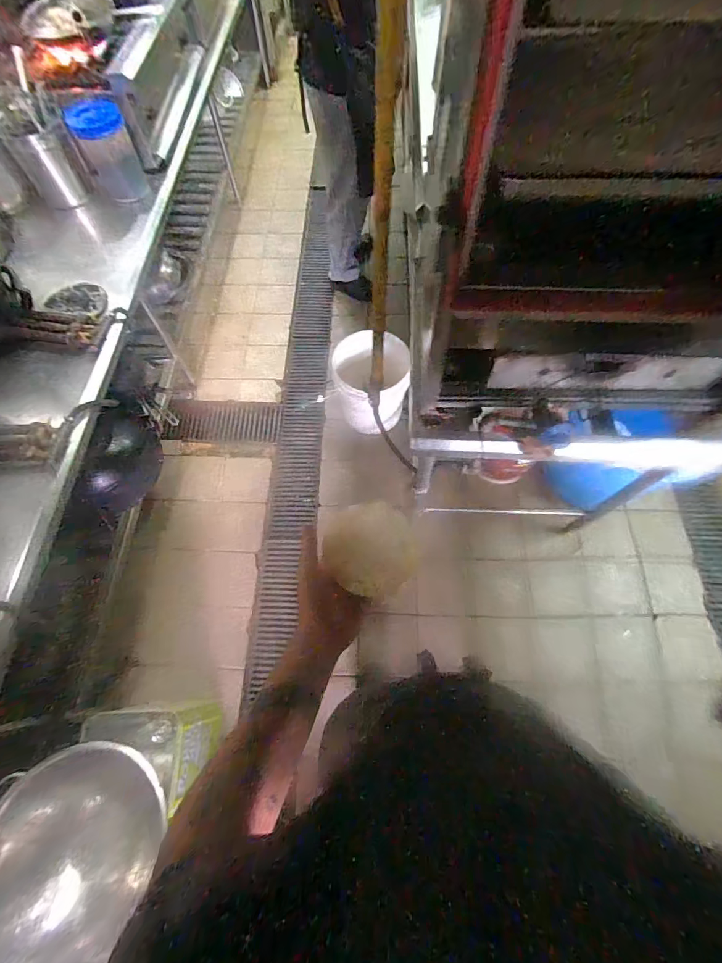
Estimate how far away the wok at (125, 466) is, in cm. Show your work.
Endpoints: (139, 408), (104, 514)
Real size ≈ 40.8 cm
Size in pixels = √((139 − 104)² + (514 − 408)²) = 112 px
Focal length ≈ 410 px
Distance from the camera = focal length × real size / size in pixels = 410 × 40.8 / 112 = 149.4 cm
